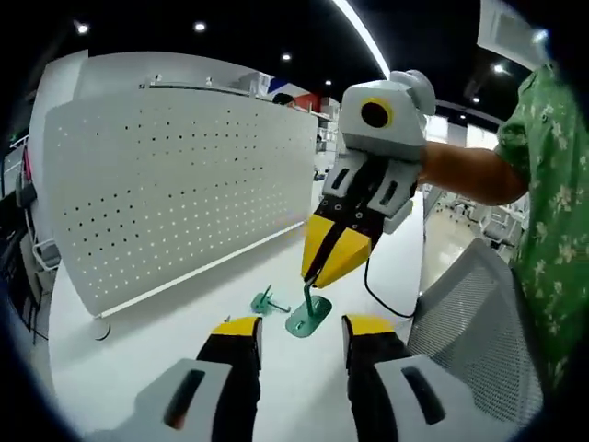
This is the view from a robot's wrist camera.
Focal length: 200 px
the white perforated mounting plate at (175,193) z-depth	12 in
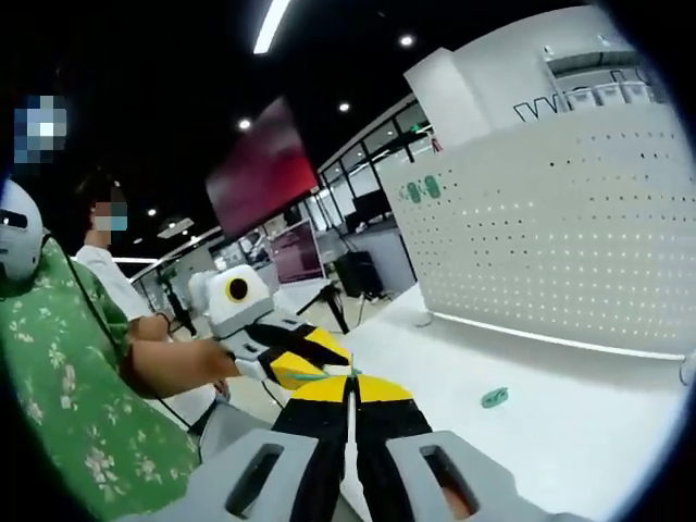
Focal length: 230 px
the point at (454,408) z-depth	12 in
